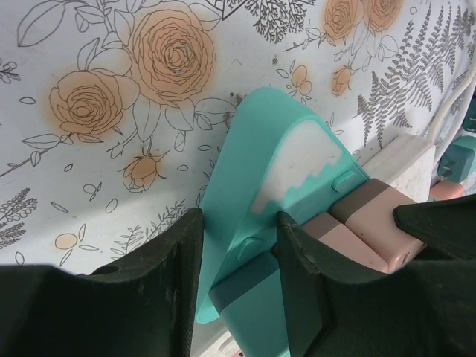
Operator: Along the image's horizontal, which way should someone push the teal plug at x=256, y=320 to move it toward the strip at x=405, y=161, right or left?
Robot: right
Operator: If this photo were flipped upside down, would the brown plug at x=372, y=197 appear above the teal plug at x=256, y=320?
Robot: no
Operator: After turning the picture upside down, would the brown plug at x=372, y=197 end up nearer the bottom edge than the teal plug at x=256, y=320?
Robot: yes
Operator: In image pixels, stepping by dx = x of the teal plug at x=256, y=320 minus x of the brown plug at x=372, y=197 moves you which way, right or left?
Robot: left
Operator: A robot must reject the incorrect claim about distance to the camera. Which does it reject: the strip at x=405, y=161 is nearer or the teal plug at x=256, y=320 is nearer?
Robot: the strip is nearer
